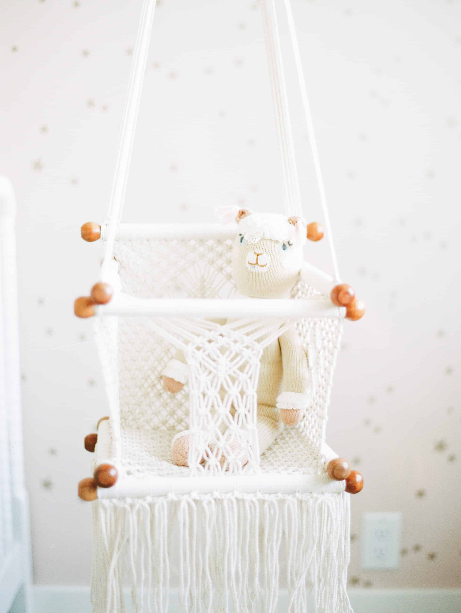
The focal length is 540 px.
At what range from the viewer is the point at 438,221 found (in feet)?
4.24

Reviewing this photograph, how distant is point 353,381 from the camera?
1.33 metres

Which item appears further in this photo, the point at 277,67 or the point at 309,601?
the point at 309,601

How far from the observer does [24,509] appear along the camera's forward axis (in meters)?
1.16

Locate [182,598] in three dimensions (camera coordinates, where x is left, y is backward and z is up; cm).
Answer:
(7, -75, -40)

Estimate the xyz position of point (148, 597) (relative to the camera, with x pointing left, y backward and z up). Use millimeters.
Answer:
(114, -755, -407)

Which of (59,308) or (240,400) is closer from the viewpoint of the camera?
(240,400)

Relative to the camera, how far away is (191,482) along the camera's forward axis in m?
0.74

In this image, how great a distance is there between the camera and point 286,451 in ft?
2.85

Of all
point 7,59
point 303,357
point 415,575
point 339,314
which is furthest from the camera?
point 415,575

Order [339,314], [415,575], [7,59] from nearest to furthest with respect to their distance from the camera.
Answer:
[339,314], [7,59], [415,575]

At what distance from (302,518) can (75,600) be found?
2.96ft

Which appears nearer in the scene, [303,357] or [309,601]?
[303,357]

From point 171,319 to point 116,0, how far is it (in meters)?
0.85

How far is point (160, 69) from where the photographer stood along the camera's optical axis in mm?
1217

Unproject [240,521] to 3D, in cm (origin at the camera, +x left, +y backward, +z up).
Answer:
(-1, -76, -30)

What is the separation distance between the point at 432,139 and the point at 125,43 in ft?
2.41

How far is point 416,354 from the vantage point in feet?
4.37

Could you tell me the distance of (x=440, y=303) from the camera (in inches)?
51.8

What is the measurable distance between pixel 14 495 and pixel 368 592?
3.02 ft

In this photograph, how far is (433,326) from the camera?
132cm

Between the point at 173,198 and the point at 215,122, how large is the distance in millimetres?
198

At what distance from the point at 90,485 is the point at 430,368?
933mm
